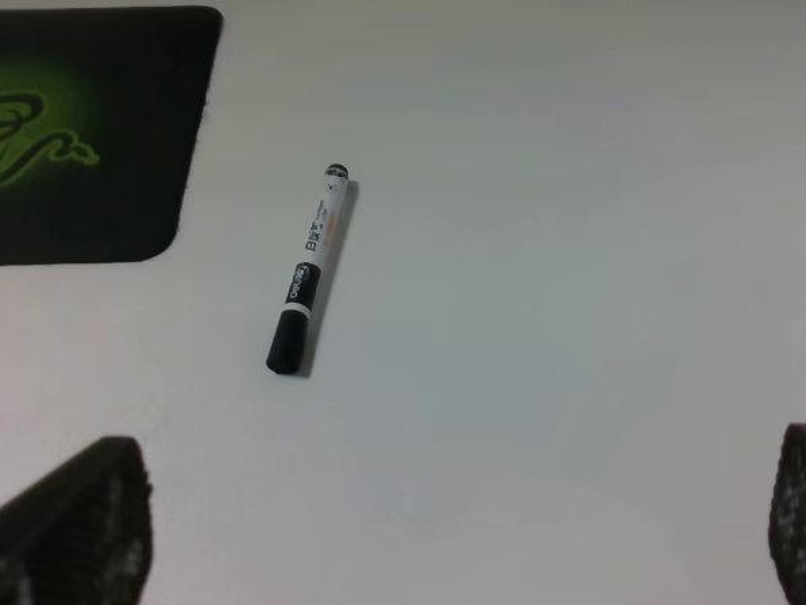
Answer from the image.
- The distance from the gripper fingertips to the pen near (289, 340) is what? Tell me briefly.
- 12.0 inches, roughly.
